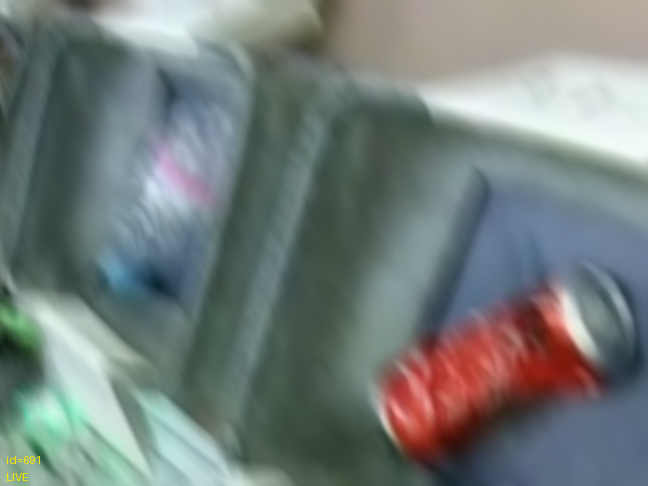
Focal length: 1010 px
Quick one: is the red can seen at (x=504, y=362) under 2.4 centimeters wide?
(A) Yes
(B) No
(B) No
